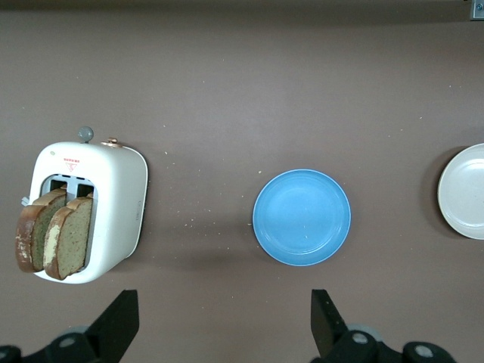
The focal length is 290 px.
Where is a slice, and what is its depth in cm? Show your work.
Location: (35, 215)
Opposite edges: (21, 269), (48, 192)
Span in the image = sqrt((48 - 21)^2 + (269 - 192)^2) = 82 px
Real span: about 10.8 cm
Depth = focal length * real span / span in the image = 290 * 10.8 / 82 = 38.2 cm
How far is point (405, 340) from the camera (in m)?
0.64
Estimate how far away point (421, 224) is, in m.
0.62
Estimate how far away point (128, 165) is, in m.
0.51
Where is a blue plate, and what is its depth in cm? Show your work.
Location: (301, 218)
Opposite edges: (252, 217), (350, 217)
Span in the image = 350 - 252 = 98 px
Real span: about 19.9 cm
Depth = focal length * real span / span in the image = 290 * 19.9 / 98 = 58.9 cm
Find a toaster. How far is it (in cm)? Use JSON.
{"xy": [110, 170], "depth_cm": 44.5}
